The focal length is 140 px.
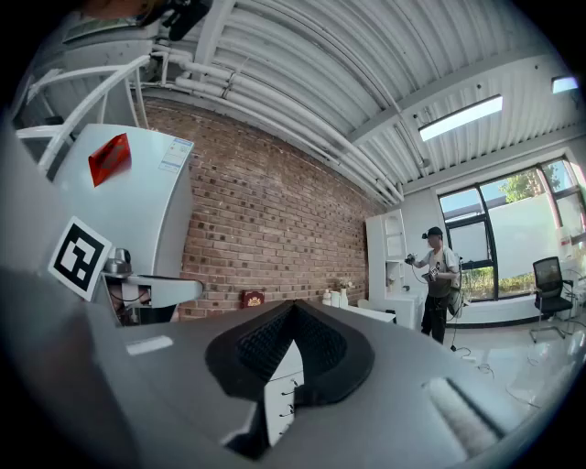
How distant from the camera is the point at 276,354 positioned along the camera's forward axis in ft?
0.27

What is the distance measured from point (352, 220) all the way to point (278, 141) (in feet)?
4.57

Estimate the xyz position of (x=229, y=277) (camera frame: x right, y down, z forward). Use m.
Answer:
(-0.464, 0.316, 0.884)

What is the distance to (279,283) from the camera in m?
1.09

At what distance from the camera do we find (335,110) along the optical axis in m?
1.32

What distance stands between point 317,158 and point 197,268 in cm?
180.3

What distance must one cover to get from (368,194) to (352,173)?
31.37 inches

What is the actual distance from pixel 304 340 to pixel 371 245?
204.1 cm

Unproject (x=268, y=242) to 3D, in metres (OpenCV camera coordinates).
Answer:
(-0.222, 0.085, 1.107)

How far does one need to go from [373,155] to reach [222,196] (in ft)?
7.46

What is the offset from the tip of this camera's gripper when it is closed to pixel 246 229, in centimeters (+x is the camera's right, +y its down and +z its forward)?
(-37.1, -7.1, 91.9)

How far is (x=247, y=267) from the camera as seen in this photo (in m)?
0.97

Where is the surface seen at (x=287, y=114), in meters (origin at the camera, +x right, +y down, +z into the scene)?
(-0.087, -1.252, 1.210)

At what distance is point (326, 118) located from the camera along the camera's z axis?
1451mm

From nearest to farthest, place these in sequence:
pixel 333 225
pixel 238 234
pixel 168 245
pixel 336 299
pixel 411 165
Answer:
pixel 168 245 → pixel 238 234 → pixel 336 299 → pixel 333 225 → pixel 411 165

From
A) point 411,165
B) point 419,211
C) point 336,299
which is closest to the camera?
point 336,299

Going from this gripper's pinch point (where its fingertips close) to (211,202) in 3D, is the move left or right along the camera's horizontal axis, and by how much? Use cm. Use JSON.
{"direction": "left", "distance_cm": 61.1}

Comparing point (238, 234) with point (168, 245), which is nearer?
point (168, 245)

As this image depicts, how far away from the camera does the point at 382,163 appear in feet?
6.77

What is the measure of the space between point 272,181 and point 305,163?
579 mm

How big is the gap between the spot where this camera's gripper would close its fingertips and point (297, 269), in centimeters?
113.9

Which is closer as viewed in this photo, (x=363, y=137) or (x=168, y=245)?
(x=168, y=245)

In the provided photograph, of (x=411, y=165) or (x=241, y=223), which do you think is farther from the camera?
(x=411, y=165)

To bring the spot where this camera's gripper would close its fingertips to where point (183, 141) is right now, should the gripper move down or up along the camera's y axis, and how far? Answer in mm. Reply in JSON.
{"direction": "up", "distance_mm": 350}

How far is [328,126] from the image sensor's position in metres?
1.21

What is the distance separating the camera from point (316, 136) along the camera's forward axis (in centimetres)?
133.3

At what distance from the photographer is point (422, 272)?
6.136 feet
